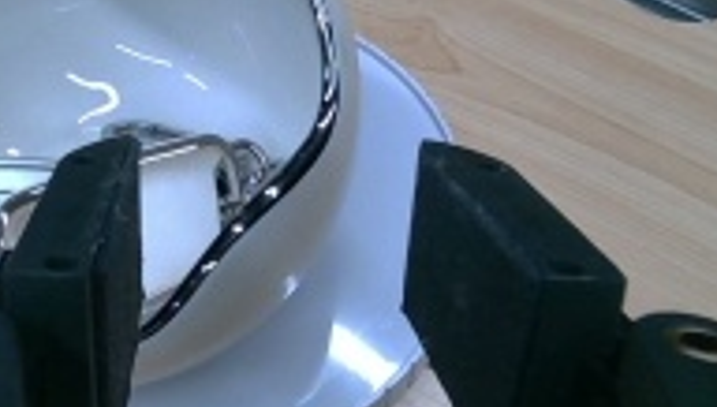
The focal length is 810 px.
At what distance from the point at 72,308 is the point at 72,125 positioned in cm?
16.9

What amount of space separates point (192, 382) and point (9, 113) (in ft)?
0.307

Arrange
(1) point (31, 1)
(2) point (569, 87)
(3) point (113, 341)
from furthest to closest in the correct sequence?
(2) point (569, 87) → (1) point (31, 1) → (3) point (113, 341)

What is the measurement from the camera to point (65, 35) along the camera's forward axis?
0.733 ft

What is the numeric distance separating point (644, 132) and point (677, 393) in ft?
0.773

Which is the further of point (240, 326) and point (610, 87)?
point (610, 87)

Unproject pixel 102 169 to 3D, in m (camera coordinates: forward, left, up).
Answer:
(0.094, 0.031, 0.004)

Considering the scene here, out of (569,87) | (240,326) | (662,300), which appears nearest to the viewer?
(240,326)

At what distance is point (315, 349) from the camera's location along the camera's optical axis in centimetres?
22.2

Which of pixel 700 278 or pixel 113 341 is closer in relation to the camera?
pixel 113 341

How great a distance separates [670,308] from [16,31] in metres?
0.205

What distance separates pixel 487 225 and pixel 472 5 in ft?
0.803

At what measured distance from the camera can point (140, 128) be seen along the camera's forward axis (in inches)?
9.00

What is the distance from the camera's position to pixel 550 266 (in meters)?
0.080

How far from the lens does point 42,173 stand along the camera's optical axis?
205 mm

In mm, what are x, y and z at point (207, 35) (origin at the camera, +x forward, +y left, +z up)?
(223, 43, 47)

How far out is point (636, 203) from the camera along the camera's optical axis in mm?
275

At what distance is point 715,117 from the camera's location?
29.8 centimetres

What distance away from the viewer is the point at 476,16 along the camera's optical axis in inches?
12.45

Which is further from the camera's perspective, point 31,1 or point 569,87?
point 569,87

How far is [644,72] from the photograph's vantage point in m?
0.307

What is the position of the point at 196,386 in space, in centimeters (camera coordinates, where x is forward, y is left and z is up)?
(21.2, 4.3, -4.8)

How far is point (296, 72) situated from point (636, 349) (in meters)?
0.132
